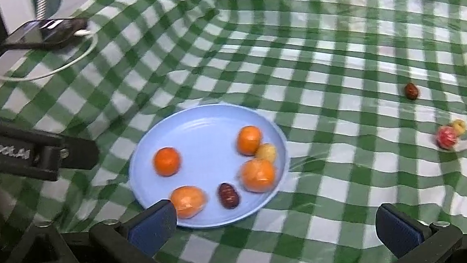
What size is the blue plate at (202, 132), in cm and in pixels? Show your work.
Physical size: about 19.9 cm
Edge pixels: (129, 180), (287, 151)
Apparent size = sqrt((287 - 129)^2 + (180 - 151)^2) = 161 px
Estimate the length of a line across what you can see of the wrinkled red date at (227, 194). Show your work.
Physical size: about 3.2 cm
Edge pixels: (222, 183), (234, 208)
Apparent size = sqrt((234 - 222)^2 + (208 - 183)^2) = 28 px
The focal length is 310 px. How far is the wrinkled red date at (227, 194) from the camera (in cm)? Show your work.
Depth = focal length * physical size / apparent size = 310 * 3.2 / 28 = 35.4 cm
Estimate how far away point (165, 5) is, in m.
0.538
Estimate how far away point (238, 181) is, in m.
0.371
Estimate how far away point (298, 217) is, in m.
0.333
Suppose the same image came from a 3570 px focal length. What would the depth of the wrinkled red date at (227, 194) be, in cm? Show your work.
Depth = focal length * physical size / apparent size = 3570 * 3.2 / 28 = 408.0 cm
